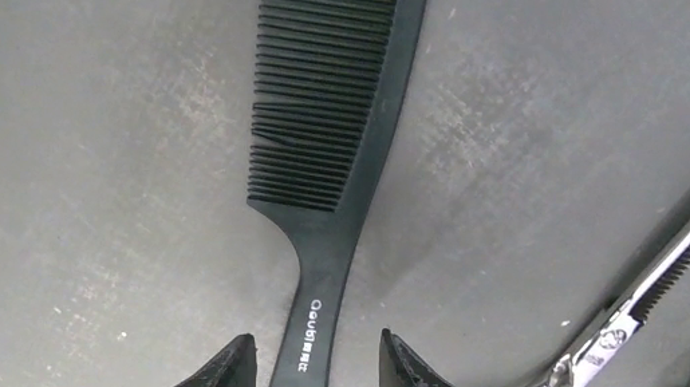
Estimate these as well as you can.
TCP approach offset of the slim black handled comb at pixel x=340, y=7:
0.040 meters
